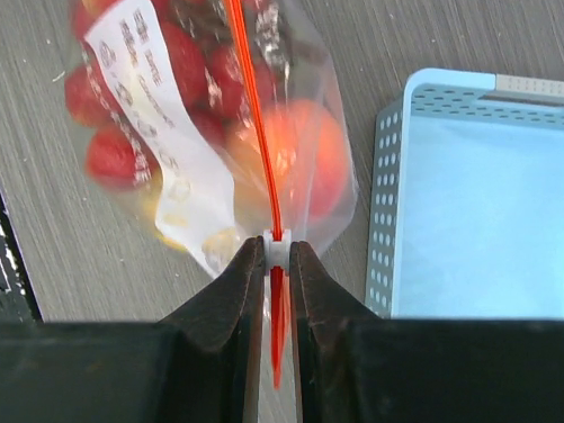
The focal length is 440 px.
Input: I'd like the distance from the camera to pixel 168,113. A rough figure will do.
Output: Its depth is about 18 cm.
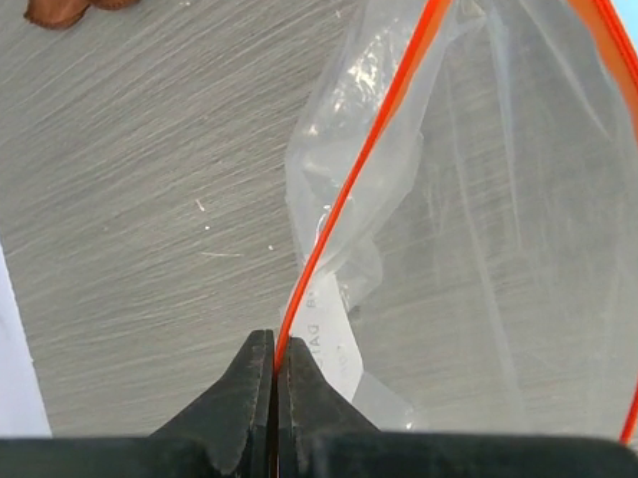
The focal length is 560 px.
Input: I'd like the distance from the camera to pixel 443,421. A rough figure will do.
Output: Its depth is about 34 cm.
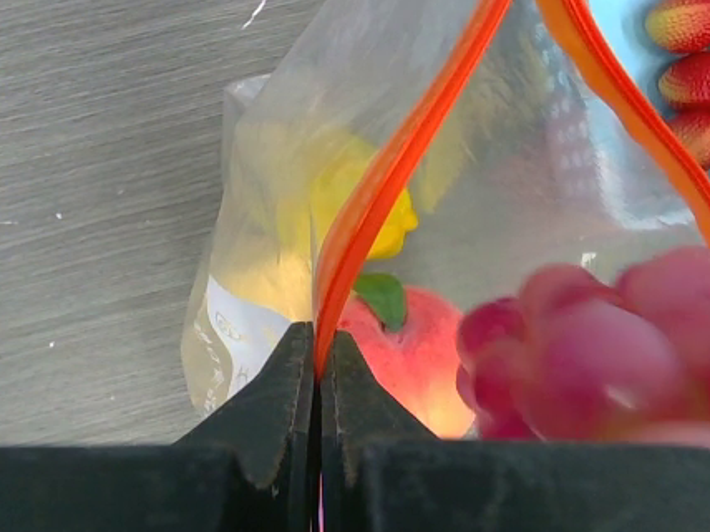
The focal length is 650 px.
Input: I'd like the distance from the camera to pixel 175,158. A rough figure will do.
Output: Its depth is about 36 cm.
